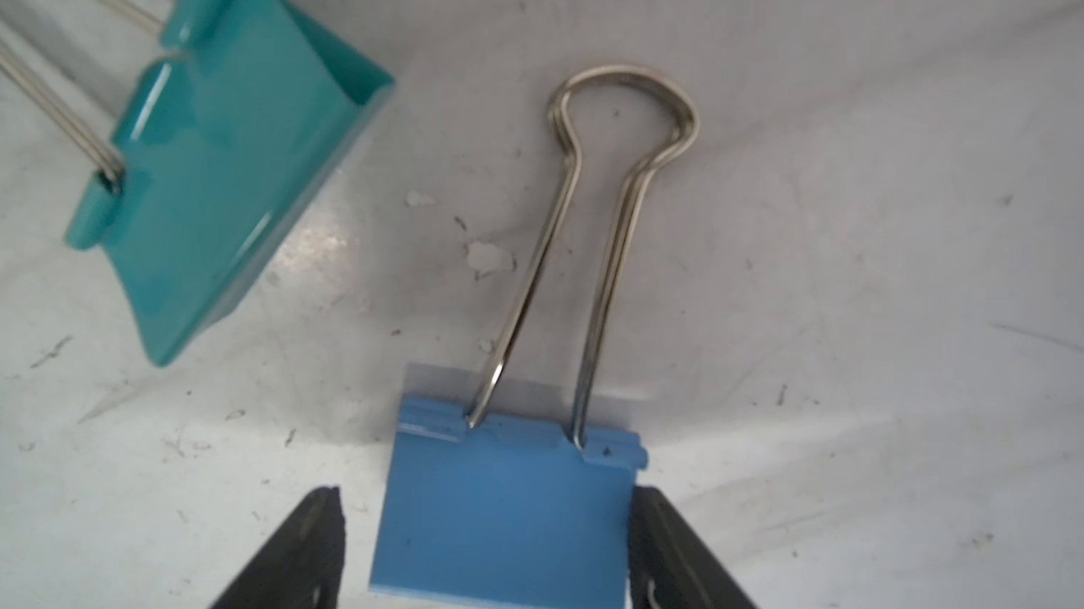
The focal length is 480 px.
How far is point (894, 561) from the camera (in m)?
0.124
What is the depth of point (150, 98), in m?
0.065
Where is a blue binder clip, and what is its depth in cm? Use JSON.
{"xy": [510, 494], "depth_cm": 9.7}
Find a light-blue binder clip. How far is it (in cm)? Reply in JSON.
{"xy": [257, 97], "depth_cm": 6.0}
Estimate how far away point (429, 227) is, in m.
0.082
